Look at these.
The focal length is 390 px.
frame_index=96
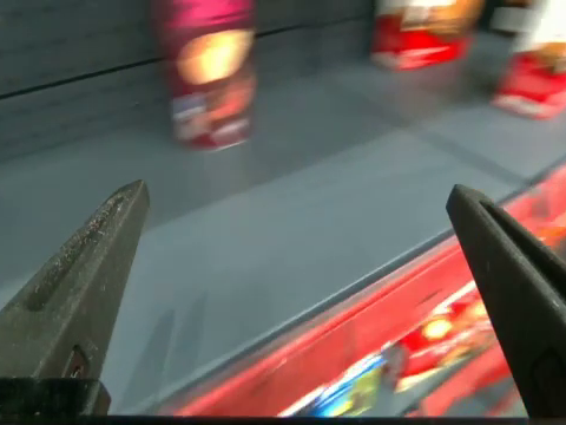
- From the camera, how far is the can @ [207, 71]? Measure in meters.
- 0.301 m
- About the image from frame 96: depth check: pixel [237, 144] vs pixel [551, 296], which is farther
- pixel [237, 144]
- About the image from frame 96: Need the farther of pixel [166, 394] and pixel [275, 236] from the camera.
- pixel [275, 236]
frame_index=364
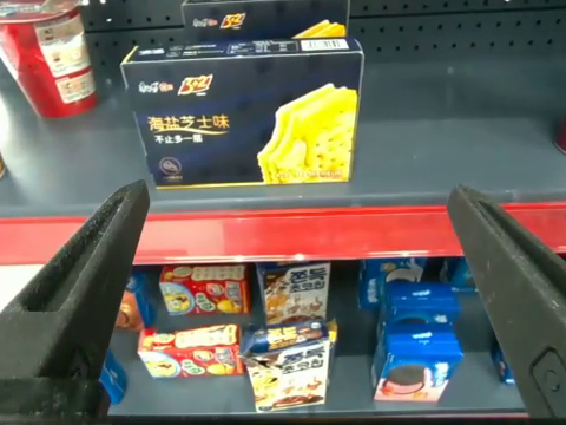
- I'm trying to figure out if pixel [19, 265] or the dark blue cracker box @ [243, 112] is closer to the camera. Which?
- the dark blue cracker box @ [243, 112]
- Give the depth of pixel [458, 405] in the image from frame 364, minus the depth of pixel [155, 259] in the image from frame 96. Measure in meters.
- 0.350 m
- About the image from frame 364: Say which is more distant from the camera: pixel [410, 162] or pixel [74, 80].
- pixel [74, 80]
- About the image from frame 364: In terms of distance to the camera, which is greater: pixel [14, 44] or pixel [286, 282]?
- pixel [286, 282]
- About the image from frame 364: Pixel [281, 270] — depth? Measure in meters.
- 0.581 m
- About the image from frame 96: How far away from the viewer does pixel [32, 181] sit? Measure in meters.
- 0.294 m
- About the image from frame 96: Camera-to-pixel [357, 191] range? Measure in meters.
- 0.284 m
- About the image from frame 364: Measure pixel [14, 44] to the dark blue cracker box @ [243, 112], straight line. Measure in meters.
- 0.264 m
